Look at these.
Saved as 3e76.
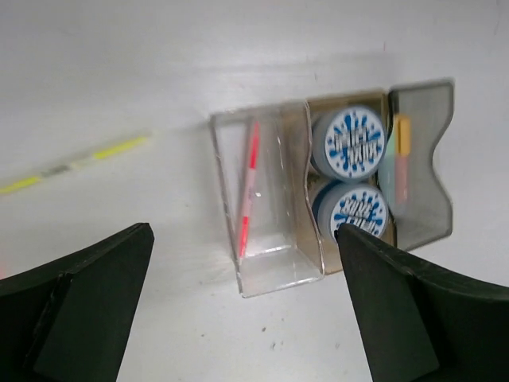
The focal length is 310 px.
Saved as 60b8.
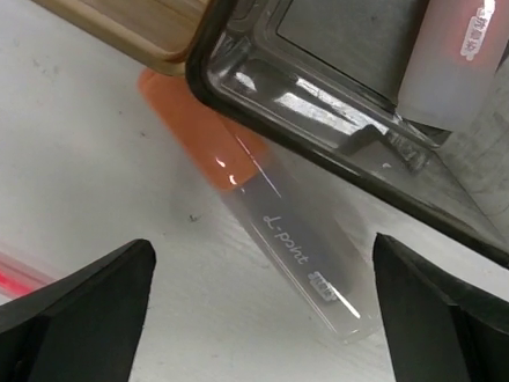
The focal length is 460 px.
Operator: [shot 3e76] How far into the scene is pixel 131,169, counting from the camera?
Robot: 28.5 cm
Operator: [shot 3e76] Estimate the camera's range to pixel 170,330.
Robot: 32.8 cm
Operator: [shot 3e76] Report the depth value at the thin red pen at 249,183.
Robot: 31.9 cm
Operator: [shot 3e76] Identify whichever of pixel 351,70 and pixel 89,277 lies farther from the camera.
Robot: Pixel 351,70
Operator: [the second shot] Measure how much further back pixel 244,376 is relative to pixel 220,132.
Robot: 5.3 cm
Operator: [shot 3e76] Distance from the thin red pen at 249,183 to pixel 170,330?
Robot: 17.7 cm
